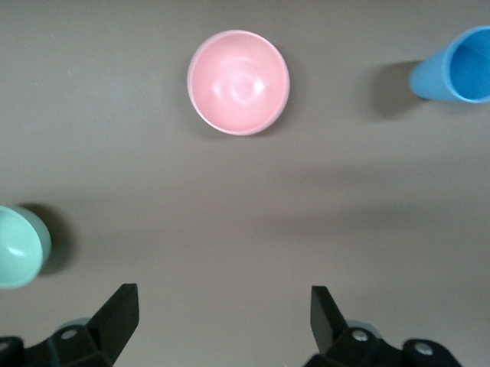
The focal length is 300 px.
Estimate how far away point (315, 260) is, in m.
0.504
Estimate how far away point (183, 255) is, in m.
0.511
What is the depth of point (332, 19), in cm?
43.0
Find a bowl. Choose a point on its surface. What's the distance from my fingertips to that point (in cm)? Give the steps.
Where the fingertips would meet: at (227, 292), depth ≈ 16.4 cm
Bowl: at (237, 76), depth ≈ 44.0 cm
Ahead = object depth − fingertip depth = 44.0 − 16.4 = 27.6 cm
Right of the fingertips ≈ -0.3 cm
Down from the fingertips ≈ -22.2 cm
Distance = √(ahead² + right² + down²) = √(27.6² + (-0.3)² + (-22.2)²) = 35.4 cm
